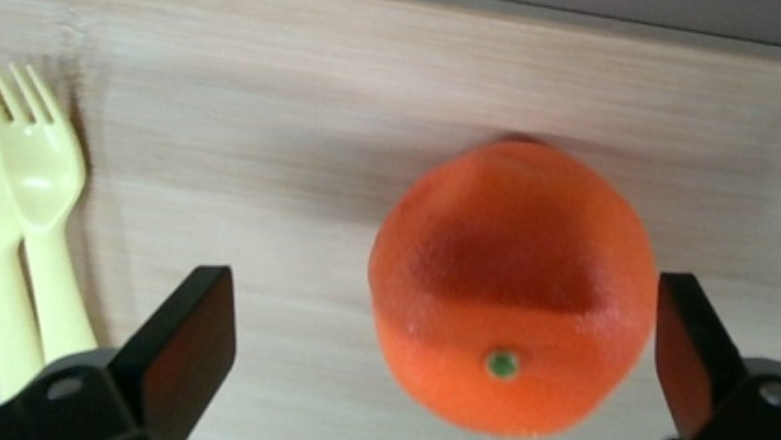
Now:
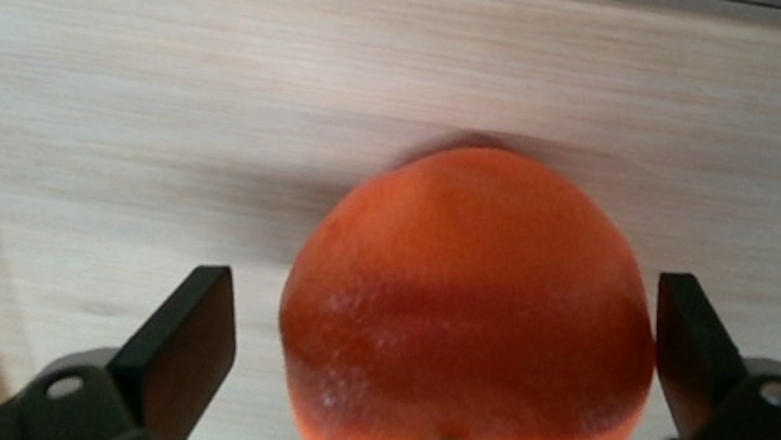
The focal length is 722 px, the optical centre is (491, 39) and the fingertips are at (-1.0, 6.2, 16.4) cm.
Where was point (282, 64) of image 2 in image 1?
[361, 80]
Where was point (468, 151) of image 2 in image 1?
[508, 144]
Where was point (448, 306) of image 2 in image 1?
[499, 258]
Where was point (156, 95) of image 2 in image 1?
[260, 104]
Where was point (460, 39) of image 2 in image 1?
[499, 62]
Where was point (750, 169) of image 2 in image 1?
[725, 167]
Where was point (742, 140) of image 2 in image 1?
[719, 143]
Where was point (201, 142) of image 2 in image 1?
[292, 141]
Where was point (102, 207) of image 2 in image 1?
[208, 194]
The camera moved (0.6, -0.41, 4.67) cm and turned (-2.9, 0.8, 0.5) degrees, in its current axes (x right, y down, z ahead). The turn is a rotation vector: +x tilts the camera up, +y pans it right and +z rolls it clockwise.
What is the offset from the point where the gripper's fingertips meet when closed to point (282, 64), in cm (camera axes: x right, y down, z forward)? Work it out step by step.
Match in image 1: (361, 80)
Lens distortion: small
Corrected for the turn = (361, 80) rotated by (2.9, -0.8, -0.5) degrees = (351, 45)
Shift in x = 351 - 282 = 69 px
Pixels from centre = 351 - 491 = -140 px
Depth = (focal length * move right - pixels from centre * move ahead) / shift = (722 * 0.6 - (-140) * 4.67) / 69 = (433.2 - (-653.8)) / 69 = 1087 / 69 = 15.8 cm
Right of the camera = (x - centre x) * depth / focal length = (282 - 491) * 15.8 / 722 = -4.6 cm
Down from the camera = (y - centre y) * depth / focal length = (64 - 39) * 15.8 / 722 = 0.5 cm
Offset = (right, down, depth) - fingertips = (-4.6, 0.5, 15.8) - (-1.0, 6.2, 16.4) = (-3.6, -5.7, -0.6) cm
Between the fingers? no
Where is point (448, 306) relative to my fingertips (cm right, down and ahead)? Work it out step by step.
Match in image 1: (499, 258)
Lens distortion: small
Corrected for the turn = (499, 258) rotated by (2.9, -0.8, -0.5) degrees = (491, 219)
Shift in y = 219 - 306 = -87 px
Pixels from centre = 219 - 39 = 180 px
Depth = (focal length * move down - pixels from centre * move ahead) / shift = (722 * (-0.41) - 180 * 4.67) / (-87) = (-296.02 - 840.6) / (-87) = -1136.62 / (-87) = 13.1 cm
Right of the camera = (x - centre x) * depth / focal length = (448 - 491) * 13.1 / 722 = -0.8 cm
Down from the camera = (y - centre y) * depth / focal length = (306 - 39) * 13.1 / 722 = 4.8 cm
Offset = (right, down, depth) - fingertips = (-0.8, 4.8, 13.1) - (-1.0, 6.2, 16.4) = (0.2, -1.4, -3.3) cm
Between the fingers? maybe
